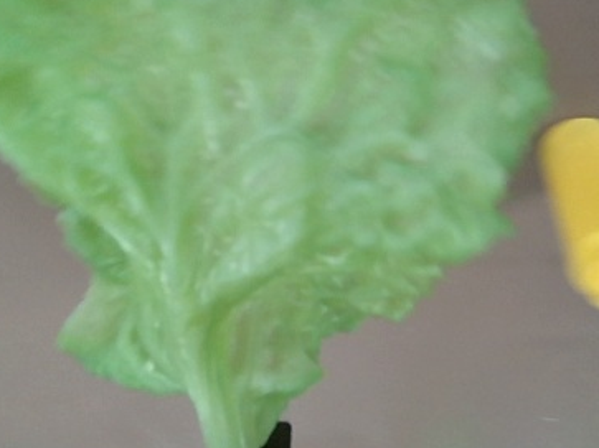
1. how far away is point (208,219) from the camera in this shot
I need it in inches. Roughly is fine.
5 inches.
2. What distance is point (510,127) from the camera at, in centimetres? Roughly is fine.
20 centimetres.
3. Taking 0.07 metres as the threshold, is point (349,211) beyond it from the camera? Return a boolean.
True
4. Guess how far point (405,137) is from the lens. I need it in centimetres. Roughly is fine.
13 centimetres.
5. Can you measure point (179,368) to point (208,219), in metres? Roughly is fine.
0.03 metres.
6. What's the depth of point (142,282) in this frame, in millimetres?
130 millimetres.
